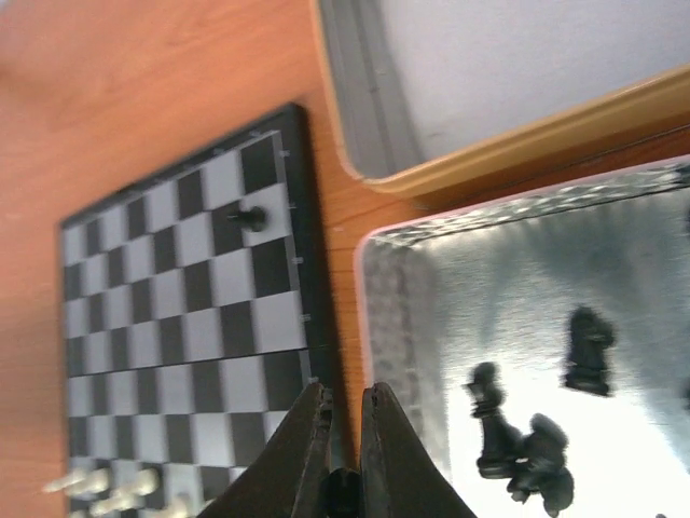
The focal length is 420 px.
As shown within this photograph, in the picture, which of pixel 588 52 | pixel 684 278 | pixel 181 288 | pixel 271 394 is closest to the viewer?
pixel 684 278

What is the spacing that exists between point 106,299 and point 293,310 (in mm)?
189

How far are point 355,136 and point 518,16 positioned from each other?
97 mm

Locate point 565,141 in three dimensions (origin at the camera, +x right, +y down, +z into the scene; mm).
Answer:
(81, -42, 153)

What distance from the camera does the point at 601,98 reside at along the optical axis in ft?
0.413

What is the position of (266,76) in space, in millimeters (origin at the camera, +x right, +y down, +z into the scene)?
(-51, -120, 278)

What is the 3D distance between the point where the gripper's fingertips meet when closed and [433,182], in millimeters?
104

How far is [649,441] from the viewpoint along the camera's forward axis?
0.519ft

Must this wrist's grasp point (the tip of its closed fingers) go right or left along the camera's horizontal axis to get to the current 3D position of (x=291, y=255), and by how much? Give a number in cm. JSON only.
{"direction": "left", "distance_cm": 3.1}

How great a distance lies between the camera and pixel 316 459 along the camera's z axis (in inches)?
2.40

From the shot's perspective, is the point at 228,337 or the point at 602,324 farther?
the point at 228,337

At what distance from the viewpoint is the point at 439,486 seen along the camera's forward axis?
53 millimetres

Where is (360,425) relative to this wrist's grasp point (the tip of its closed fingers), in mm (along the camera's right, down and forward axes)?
(7, 57, 127)

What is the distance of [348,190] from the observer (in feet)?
0.783

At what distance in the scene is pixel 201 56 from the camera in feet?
1.037

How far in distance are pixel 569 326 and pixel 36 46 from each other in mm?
600

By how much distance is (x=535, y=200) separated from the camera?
0.498ft

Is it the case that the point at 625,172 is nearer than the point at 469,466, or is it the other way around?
the point at 625,172

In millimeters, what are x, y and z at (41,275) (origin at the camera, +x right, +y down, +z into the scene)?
(-311, 19, 429)

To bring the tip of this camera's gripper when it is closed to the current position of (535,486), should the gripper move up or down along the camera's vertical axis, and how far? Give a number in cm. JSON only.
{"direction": "down", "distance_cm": 5.8}

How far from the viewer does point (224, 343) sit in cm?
26.0

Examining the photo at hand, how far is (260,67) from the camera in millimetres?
282

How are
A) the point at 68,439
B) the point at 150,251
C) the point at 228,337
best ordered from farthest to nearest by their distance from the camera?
the point at 68,439 > the point at 150,251 > the point at 228,337

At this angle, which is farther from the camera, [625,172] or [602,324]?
[602,324]

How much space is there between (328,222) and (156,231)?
0.140 m

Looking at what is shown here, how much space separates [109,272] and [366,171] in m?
0.254

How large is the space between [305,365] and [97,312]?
0.211 meters
